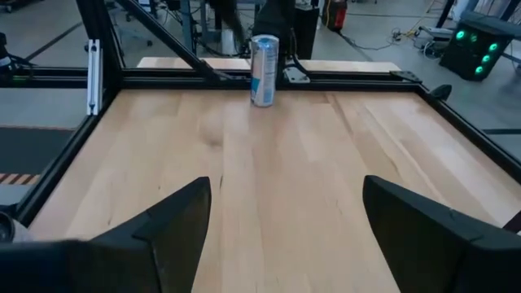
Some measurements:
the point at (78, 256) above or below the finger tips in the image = below
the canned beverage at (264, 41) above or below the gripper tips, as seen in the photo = above
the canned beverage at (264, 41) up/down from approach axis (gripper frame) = 6 cm up
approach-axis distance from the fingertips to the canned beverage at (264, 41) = 43 cm
